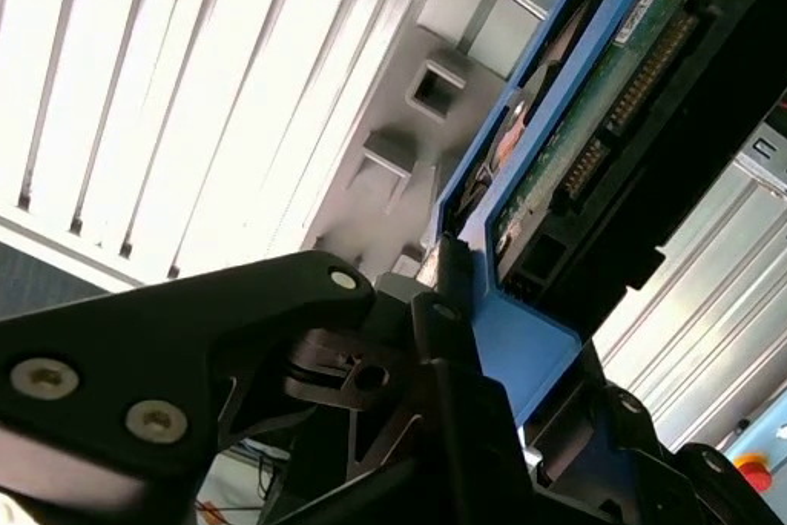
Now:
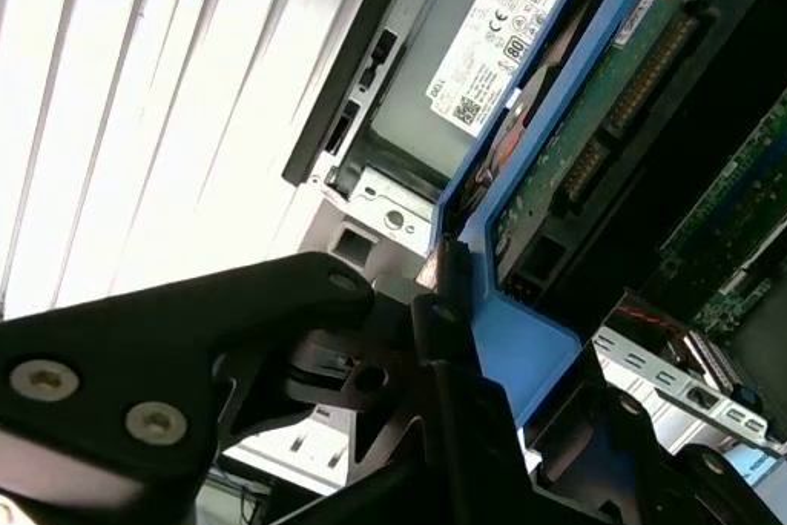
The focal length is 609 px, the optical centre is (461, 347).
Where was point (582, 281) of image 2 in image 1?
moved
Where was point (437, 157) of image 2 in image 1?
out of view
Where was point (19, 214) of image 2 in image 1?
[47, 68]
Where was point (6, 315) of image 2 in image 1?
[31, 196]
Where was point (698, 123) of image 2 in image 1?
moved
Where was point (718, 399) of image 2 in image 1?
out of view
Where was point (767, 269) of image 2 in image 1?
out of view
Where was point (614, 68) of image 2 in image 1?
moved
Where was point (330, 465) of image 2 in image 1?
hidden
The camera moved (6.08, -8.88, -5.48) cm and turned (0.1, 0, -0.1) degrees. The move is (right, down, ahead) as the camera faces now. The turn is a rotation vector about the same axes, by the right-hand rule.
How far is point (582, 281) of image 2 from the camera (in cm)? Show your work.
Same point in image 1: it moved, so can't triangulate
Depth by eye ~ 12.9 cm
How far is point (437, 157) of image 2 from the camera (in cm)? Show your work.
Same point in image 1: out of view, so can't triangulate
Depth by eye ~ 29.5 cm
